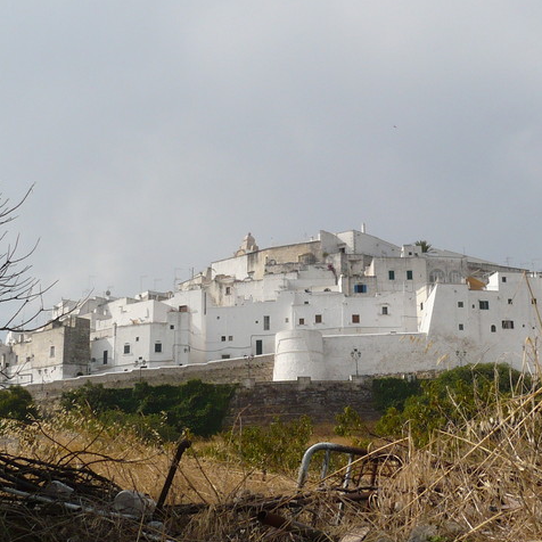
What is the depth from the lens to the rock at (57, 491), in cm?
364.3
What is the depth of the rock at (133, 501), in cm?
371.3
